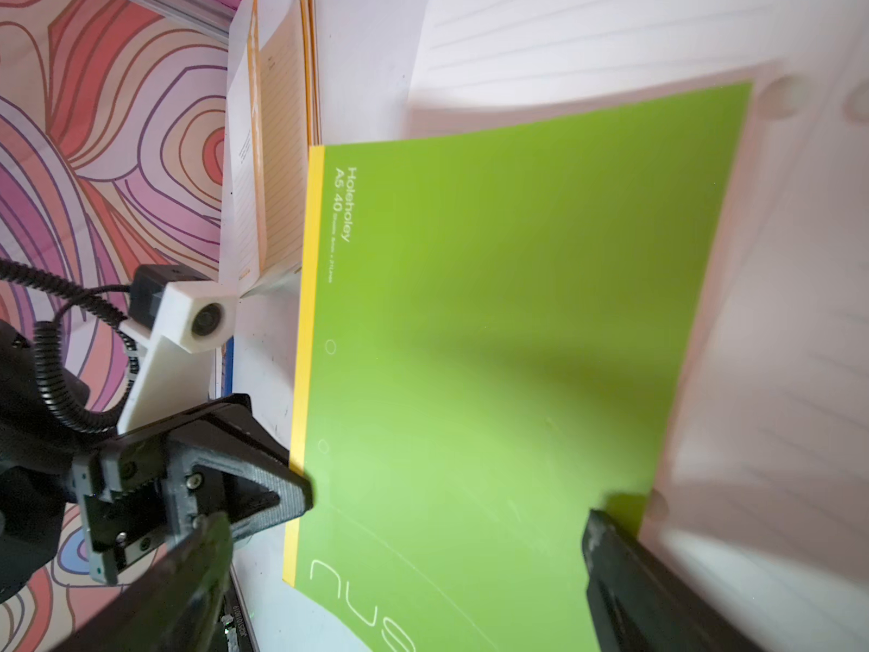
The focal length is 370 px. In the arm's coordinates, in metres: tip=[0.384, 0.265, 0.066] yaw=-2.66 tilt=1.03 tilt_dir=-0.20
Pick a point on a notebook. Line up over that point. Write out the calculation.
Notebook: at (799, 512)
Where the gripper would land: (515, 500)
Gap right in the picture ~ 0.066 m
Gap up in the picture ~ 0.013 m, after correcting for the viewing angle (in raw pixels, the point is below the landing spot)
Picture right, in the arm's axes = (cos(yaw), sin(yaw)) = (cos(-2.66), sin(-2.66)) = (-0.886, -0.463)
Picture up, in the arm's axes = (-sin(yaw), cos(yaw)) = (0.463, -0.886)
Move = gap right * picture right + gap up * picture up = 0.066 * (-0.886, -0.463) + 0.013 * (0.463, -0.886) = (-0.052, -0.042) m
New position = tip + move = (0.384, 0.265) + (-0.052, -0.042) = (0.332, 0.223) m
Distance to move = sqrt((-0.052)**2 + (-0.042)**2) = 0.067 m
Lined up already (within 0.02 m)? 0.067 >= 0.02, so no
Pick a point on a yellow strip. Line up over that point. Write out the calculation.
Yellow strip: at (314, 200)
Where the gripper would land: (515, 500)
Gap right in the picture ~ -0.078 m
Gap up in the picture ~ 0.112 m
Picture right, in the arm's axes = (cos(yaw), sin(yaw)) = (cos(-2.66), sin(-2.66)) = (-0.886, -0.463)
Picture up, in the arm's axes = (-sin(yaw), cos(yaw)) = (0.463, -0.886)
Move = gap right * picture right + gap up * picture up = -0.078 * (-0.886, -0.463) + 0.112 * (0.463, -0.886) = (0.121, -0.063) m
New position = tip + move = (0.384, 0.265) + (0.121, -0.063) = (0.505, 0.202) m
Distance to move = sqrt(0.121**2 + (-0.063)**2) = 0.136 m
Lined up already (within 0.02 m)? 0.136 >= 0.02, so no
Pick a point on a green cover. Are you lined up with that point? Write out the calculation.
Green cover: at (502, 288)
Where the gripper would land: (515, 500)
Gap right in the picture ~ 0.002 m
Gap up in the picture ~ 0.064 m
Picture right, in the arm's axes = (cos(yaw), sin(yaw)) = (cos(-2.66), sin(-2.66)) = (-0.886, -0.463)
Picture up, in the arm's axes = (-sin(yaw), cos(yaw)) = (0.463, -0.886)
Move = gap right * picture right + gap up * picture up = 0.002 * (-0.886, -0.463) + 0.064 * (0.463, -0.886) = (0.028, -0.058) m
New position = tip + move = (0.384, 0.265) + (0.028, -0.058) = (0.412, 0.207) m
Distance to move = sqrt(0.028**2 + (-0.058)**2) = 0.064 m
Lined up (within 0.02 m)? 0.064 >= 0.02, so no
